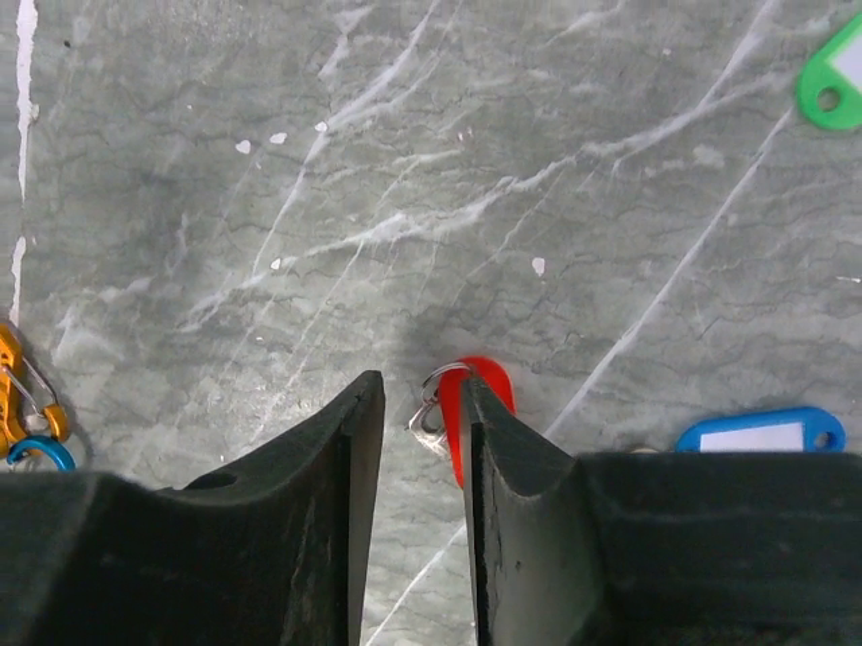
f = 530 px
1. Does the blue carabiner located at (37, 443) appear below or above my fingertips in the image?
Below.
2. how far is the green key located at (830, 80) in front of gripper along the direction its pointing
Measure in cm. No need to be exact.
~5 cm.
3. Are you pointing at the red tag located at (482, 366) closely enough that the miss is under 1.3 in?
Yes.
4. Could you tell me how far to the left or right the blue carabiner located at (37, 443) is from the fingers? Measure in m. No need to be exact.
0.13 m left.
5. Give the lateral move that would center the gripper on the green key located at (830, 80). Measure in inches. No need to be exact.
4 in right.
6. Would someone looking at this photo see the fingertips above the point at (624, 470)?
Yes.
